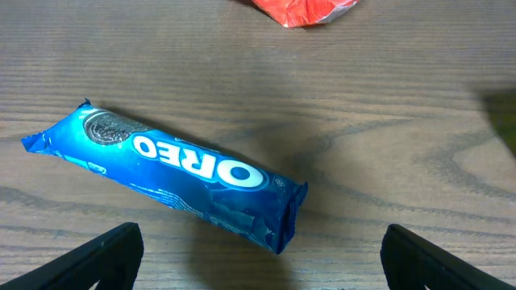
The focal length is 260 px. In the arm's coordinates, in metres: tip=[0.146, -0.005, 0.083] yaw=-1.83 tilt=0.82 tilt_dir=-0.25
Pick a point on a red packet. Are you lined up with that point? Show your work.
Red packet: pixel (296, 13)
Going straight down, the gripper lands at: (258, 240)
Offset right in the picture: about 0.031 m
Offset up in the picture: about 0.195 m
Picture right, in the arm's axes = (cos(yaw), sin(yaw)) = (cos(-1.83), sin(-1.83)) = (-0.256, -0.967)
Picture up, in the arm's axes = (-sin(yaw), cos(yaw)) = (0.967, -0.256)
Move = offset right * picture right + offset up * picture up = 0.031 * (-0.256, -0.967) + 0.195 * (0.967, -0.256) = (0.181, -0.080) m
Goal = tip + move = (0.146, -0.005) + (0.181, -0.080) = (0.327, -0.085) m
Length of the move = sqrt(0.181^2 + (-0.080)^2) = 0.198 m
Lined up (within 0.02 m)? 0.198 >= 0.02, so no
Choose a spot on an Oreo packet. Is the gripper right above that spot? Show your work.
Oreo packet: pixel (246, 198)
Going straight down, the gripper lands at: (258, 240)
Offset right in the picture: about -0.008 m
Offset up in the picture: about 0.024 m
Picture right, in the arm's axes = (cos(yaw), sin(yaw)) = (cos(-1.83), sin(-1.83)) = (-0.256, -0.967)
Picture up, in the arm's axes = (-sin(yaw), cos(yaw)) = (0.967, -0.256)
Move = offset right * picture right + offset up * picture up = -0.008 * (-0.256, -0.967) + 0.024 * (0.967, -0.256) = (0.025, 0.002) m
Goal = tip + move = (0.146, -0.005) + (0.025, 0.002) = (0.171, -0.003) m
Length of the move = sqrt(0.025^2 + 0.002^2) = 0.025 m
Lined up (within 0.02 m)? 0.025 >= 0.02, so no
